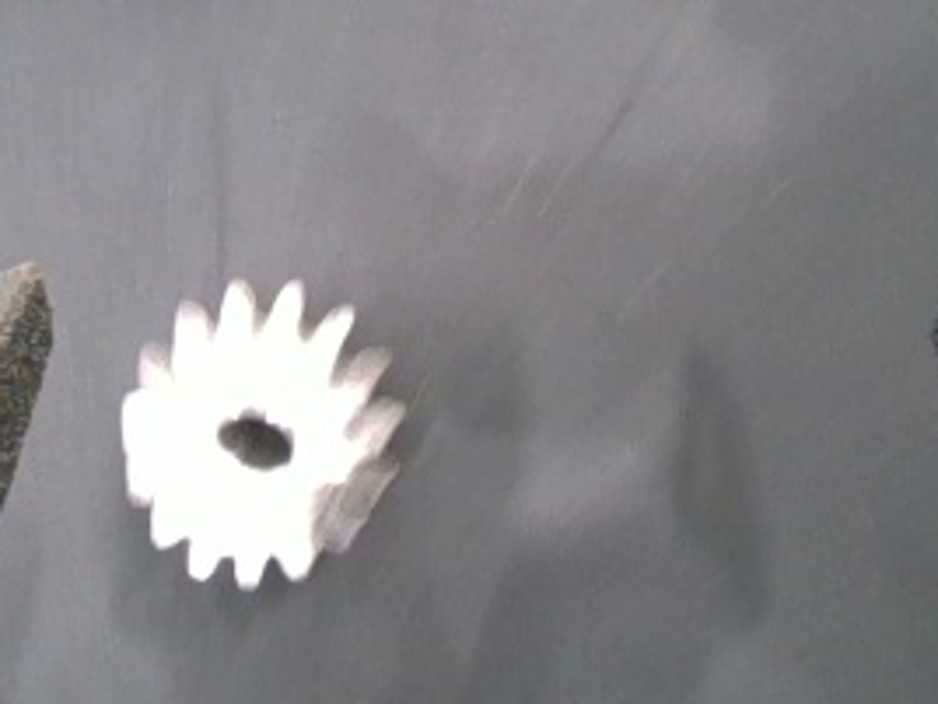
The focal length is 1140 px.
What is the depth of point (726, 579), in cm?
23.2
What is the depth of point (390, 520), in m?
0.234
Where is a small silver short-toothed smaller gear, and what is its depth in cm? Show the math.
Pixel: (260, 425)
Opposite edges: (124, 434), (390, 434)
Size in pixels = 390 - 124 = 266 px
Physical size: about 4.8 cm
Distance from the camera = focal length * physical size / size in pixels = 1140 * 4.8 / 266 = 20.6 cm
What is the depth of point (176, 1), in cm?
23.4
